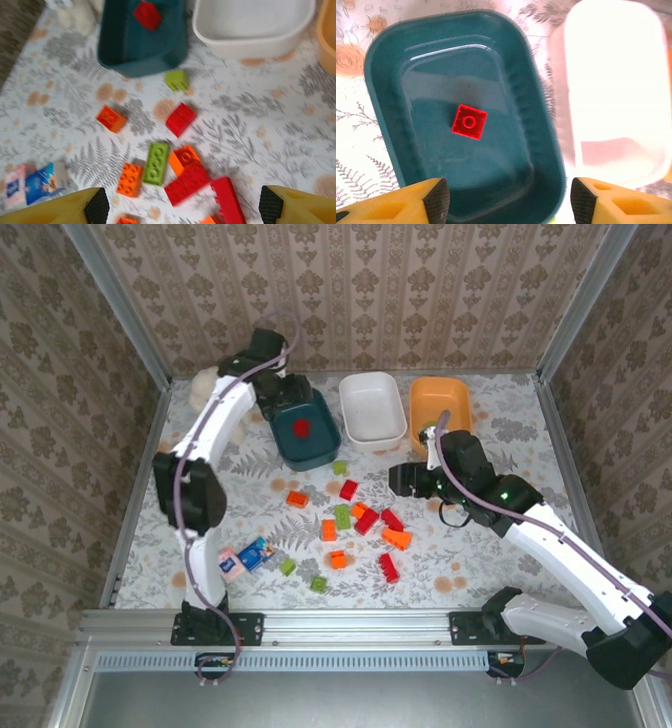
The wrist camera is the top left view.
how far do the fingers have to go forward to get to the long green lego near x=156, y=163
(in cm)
20.7 cm forward.

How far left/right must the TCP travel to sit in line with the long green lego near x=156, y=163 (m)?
About 0.038 m left.

